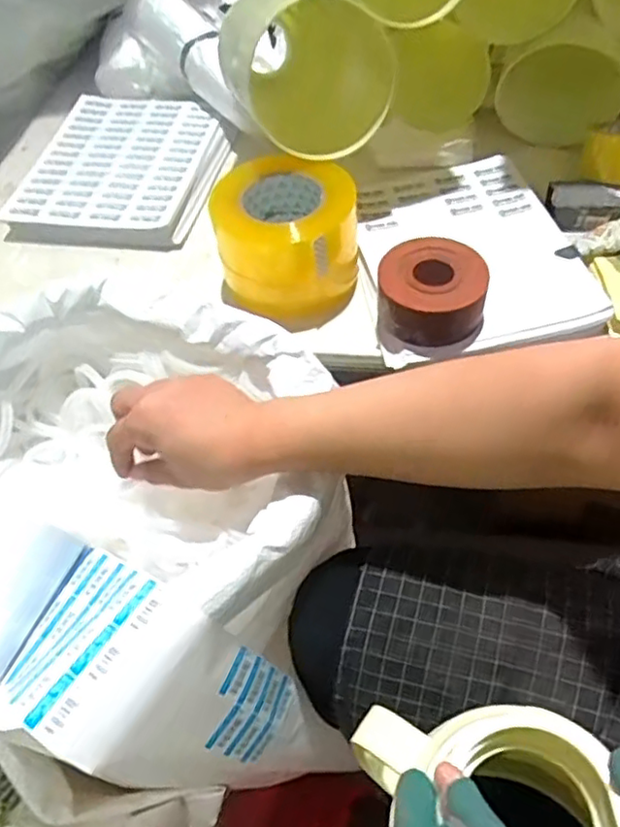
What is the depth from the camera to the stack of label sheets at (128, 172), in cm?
78.9
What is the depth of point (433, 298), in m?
0.557
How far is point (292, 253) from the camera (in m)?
0.566
